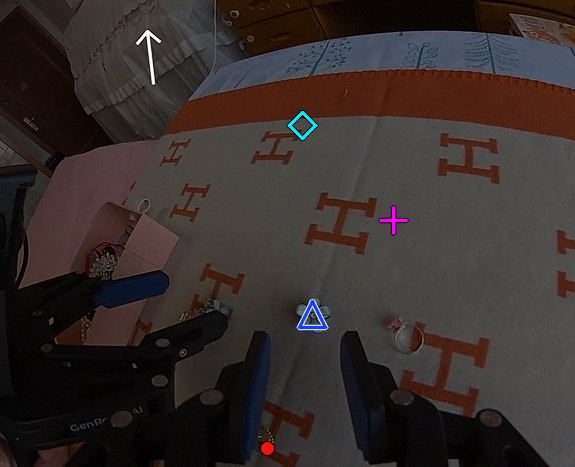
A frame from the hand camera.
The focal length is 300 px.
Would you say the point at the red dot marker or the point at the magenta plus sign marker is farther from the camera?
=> The point at the magenta plus sign marker
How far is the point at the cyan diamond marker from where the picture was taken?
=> 28.1 centimetres
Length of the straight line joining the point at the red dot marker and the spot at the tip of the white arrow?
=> 140.7 centimetres
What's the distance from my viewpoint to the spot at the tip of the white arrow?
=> 96.2 centimetres
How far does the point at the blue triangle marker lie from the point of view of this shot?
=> 18.1 centimetres
